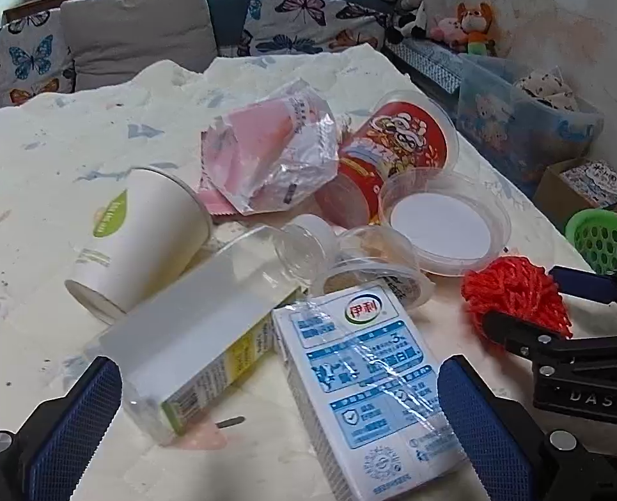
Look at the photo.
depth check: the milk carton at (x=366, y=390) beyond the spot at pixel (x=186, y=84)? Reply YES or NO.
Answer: NO.
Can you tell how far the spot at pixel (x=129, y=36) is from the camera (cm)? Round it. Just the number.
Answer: 125
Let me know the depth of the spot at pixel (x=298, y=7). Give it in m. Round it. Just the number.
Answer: 1.39
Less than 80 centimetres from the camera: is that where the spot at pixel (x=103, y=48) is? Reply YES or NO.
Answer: NO.
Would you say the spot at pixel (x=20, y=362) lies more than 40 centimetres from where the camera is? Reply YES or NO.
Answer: NO.
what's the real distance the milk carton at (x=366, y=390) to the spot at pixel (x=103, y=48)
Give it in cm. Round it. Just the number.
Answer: 161
